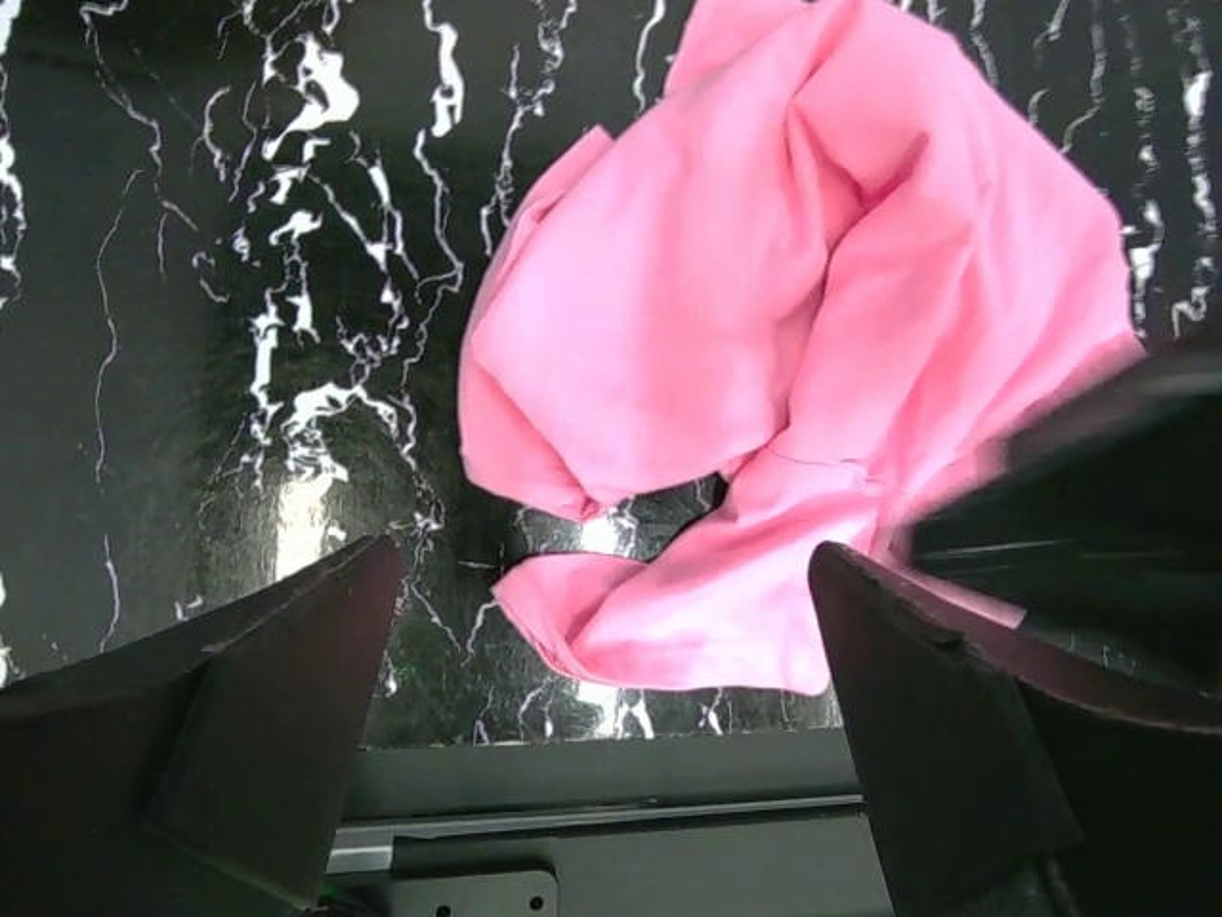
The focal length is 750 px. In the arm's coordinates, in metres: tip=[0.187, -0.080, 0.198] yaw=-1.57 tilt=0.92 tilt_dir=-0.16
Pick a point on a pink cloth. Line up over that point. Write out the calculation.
Pink cloth: at (829, 268)
Going straight down, the gripper lands at: (517, 524)
Gap right in the picture ≈ 0.137 m
Gap up in the picture ≈ 0.120 m
Picture right, in the arm's axes = (cos(yaw), sin(yaw)) = (cos(-1.57), sin(-1.57)) = (0.001, -1.000)
Picture up, in the arm's axes = (-sin(yaw), cos(yaw)) = (1.000, 0.001)
Move = gap right × picture right + gap up × picture up = 0.137 × (0.001, -1.000) + 0.120 × (1.000, 0.001) = (0.120, -0.137) m
Goal = tip + move = (0.187, -0.080) + (0.120, -0.137) = (0.307, -0.217) m
Length of the move = √(0.120² + (-0.137)²) = 0.182 m
Lined up before the move (within 0.02 m)? 0.182 ≥ 0.02, so no
